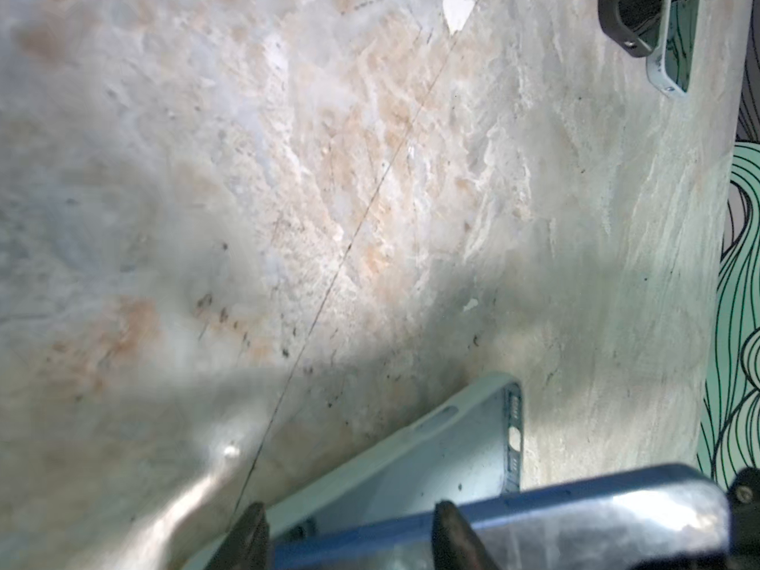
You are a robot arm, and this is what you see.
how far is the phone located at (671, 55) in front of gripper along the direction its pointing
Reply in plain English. The axial distance from the jaws to the phone located at (671, 55) is 27.0 cm.
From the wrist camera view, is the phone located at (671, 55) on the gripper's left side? Nope.
